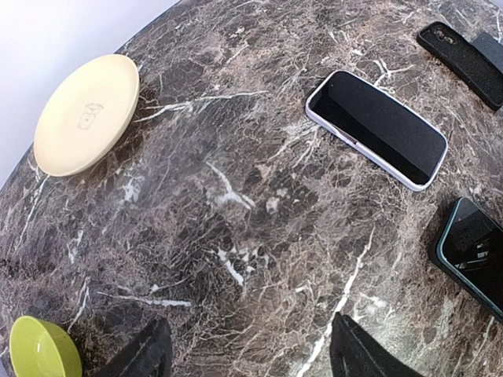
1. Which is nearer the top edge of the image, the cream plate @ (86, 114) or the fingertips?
The cream plate @ (86, 114) is closer to the top edge than the fingertips.
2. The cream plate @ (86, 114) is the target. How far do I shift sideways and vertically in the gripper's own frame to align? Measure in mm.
In the end effector's frame, pointing the fingers straight at the cream plate @ (86, 114) calls for a shift of 239mm to the left and 51mm up.
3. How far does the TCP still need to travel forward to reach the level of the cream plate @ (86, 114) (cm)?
29cm along the approach axis.
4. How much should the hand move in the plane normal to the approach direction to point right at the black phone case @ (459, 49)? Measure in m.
The gripper should go 0.30m to the right and 0.16m up.
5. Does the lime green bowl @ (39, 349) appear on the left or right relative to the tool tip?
Looks like left.
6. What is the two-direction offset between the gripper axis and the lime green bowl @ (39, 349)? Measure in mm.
In the gripper's frame, pointing the fingers straight at the lime green bowl @ (39, 349) calls for a shift of 264mm to the left and 192mm down.
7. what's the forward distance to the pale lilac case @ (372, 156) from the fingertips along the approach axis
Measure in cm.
The pale lilac case @ (372, 156): 17cm.
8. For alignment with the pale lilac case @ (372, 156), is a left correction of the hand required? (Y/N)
N.
